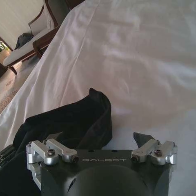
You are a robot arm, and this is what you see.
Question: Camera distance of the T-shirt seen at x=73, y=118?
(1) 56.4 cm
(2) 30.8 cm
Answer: 2

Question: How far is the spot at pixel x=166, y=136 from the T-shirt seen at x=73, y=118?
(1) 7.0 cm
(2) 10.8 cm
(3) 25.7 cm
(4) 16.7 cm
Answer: 4

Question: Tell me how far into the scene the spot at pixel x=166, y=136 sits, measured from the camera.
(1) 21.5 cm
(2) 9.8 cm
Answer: 1

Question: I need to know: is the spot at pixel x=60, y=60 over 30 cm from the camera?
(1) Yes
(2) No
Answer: 1

